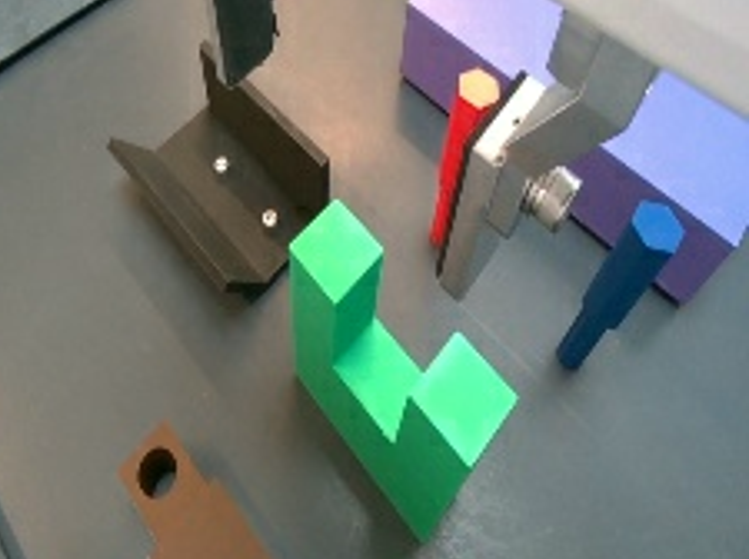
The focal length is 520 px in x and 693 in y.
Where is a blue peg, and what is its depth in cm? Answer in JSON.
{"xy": [614, 284], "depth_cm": 25.0}
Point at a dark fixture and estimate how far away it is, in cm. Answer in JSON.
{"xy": [221, 184], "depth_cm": 36.4}
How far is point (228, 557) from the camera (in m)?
0.174
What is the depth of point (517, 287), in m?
0.334
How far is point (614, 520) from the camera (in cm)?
27.4
